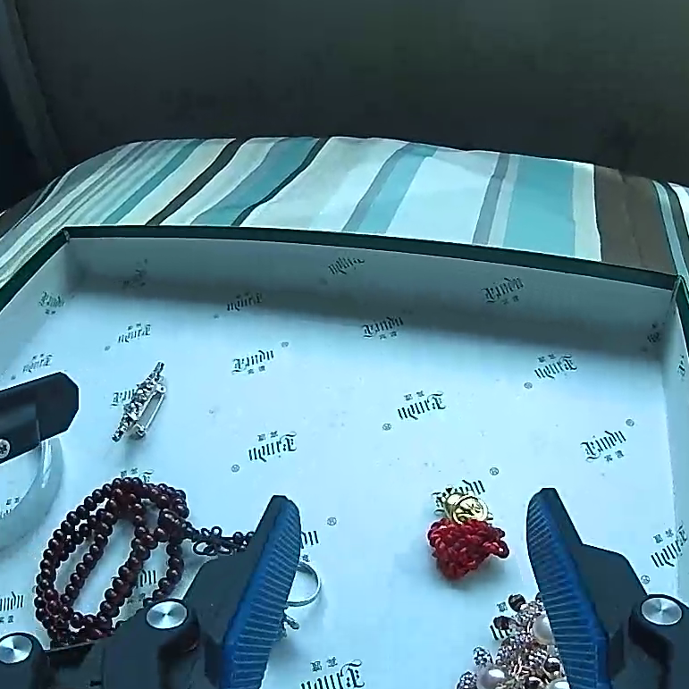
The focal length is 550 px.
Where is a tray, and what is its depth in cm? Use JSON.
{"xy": [345, 375], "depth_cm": 22.7}
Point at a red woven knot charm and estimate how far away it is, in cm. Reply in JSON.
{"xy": [459, 541], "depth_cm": 16.4}
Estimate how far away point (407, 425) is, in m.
0.208
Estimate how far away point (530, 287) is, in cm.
23.3
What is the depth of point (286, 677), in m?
0.144
